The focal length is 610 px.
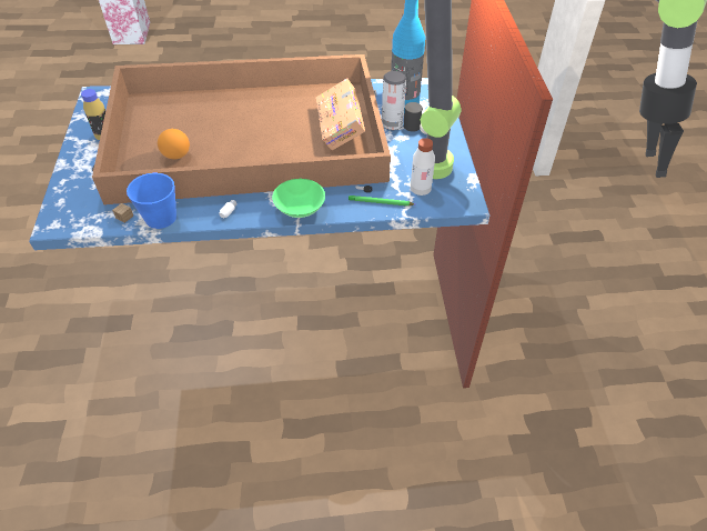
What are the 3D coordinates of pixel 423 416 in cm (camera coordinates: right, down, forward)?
(20.7, 44.5, 180.0)

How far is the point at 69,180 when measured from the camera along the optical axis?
135.7 cm

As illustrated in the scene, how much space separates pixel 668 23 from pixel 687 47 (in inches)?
2.22

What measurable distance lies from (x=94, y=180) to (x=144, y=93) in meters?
0.394

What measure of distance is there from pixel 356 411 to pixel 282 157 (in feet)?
2.648

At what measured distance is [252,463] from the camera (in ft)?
5.626

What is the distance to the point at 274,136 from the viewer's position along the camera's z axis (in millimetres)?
1456

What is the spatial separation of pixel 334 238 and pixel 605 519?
126.5 cm

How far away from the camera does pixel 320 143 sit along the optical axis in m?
1.439

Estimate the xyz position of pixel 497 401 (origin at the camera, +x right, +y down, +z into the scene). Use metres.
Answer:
(0.437, 0.412, 1.827)

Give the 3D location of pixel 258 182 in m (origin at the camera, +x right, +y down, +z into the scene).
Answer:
(-0.201, -0.175, 1.314)

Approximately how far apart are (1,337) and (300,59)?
4.229 feet

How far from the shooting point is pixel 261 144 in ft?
4.706

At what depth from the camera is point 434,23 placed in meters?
1.116

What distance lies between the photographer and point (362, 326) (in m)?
2.008

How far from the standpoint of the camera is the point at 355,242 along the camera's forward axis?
224.6 cm

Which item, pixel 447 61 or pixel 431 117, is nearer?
pixel 447 61

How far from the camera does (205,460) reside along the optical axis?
1723 millimetres

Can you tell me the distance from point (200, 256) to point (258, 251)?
0.200m
